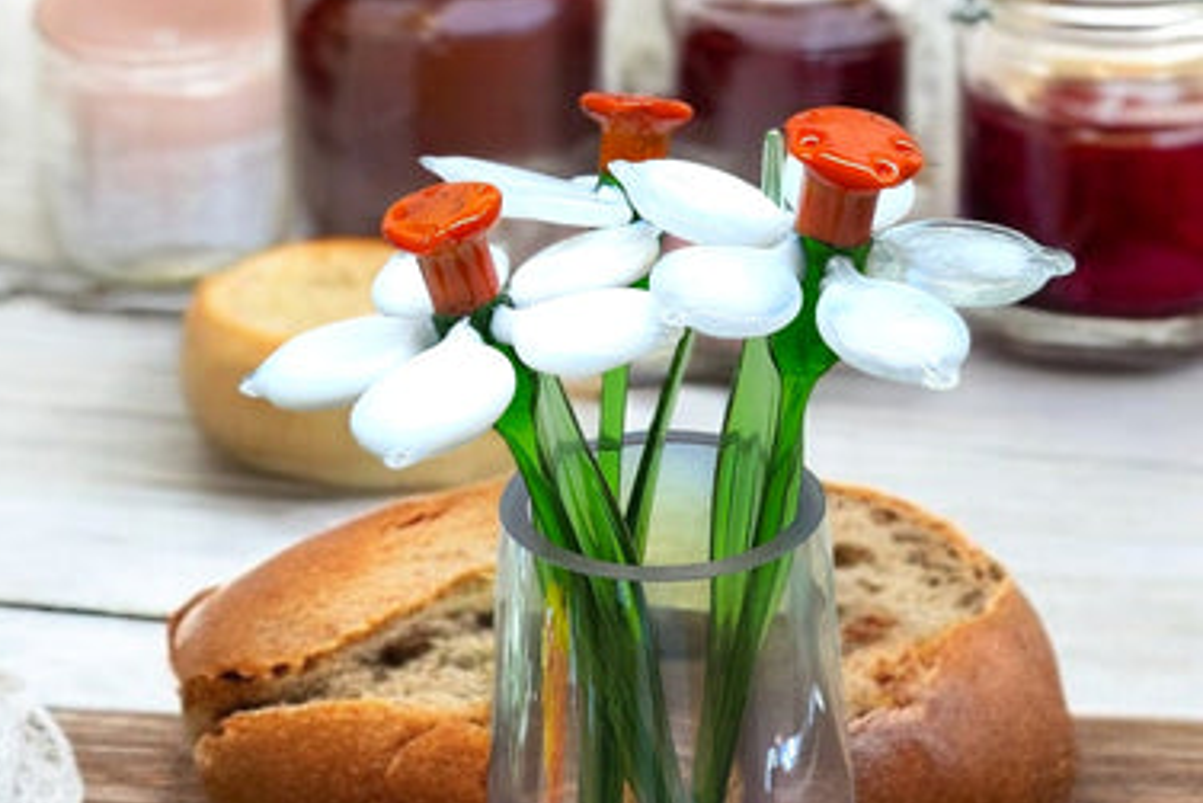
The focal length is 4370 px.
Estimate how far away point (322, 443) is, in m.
1.510
